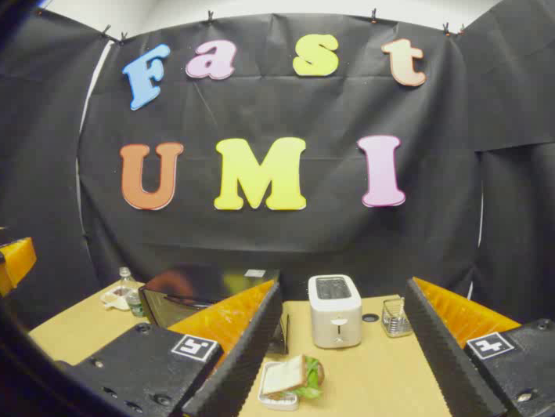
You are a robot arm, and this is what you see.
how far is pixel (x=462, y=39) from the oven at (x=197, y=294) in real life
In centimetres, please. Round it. 153 cm.
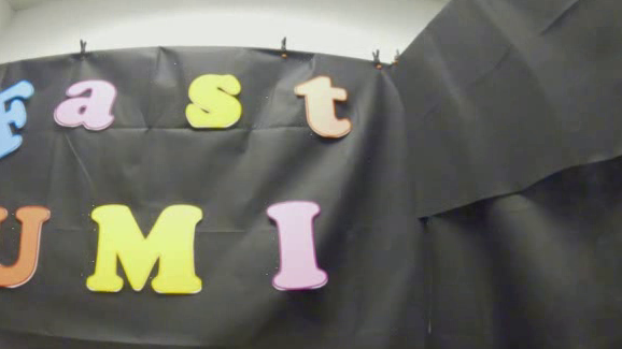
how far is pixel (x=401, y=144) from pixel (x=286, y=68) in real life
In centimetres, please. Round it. 54 cm.
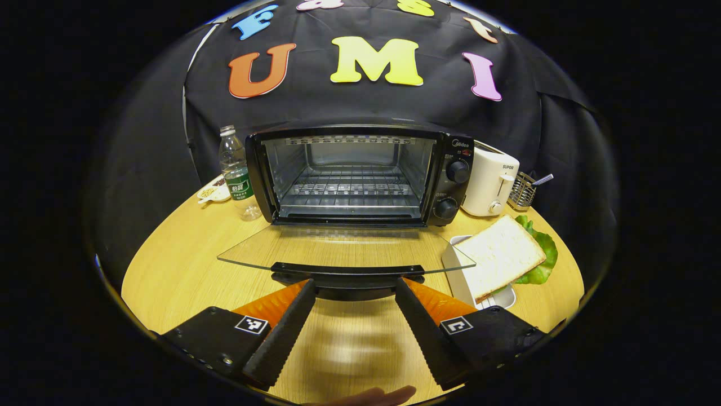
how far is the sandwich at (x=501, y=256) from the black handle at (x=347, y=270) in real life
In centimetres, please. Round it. 20 cm.
